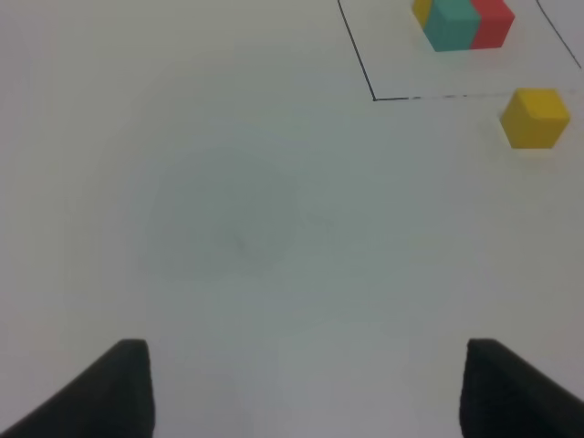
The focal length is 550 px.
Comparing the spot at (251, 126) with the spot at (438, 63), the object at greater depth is the spot at (438, 63).
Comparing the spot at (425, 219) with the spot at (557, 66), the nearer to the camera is the spot at (425, 219).
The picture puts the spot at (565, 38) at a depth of 62.5 cm.
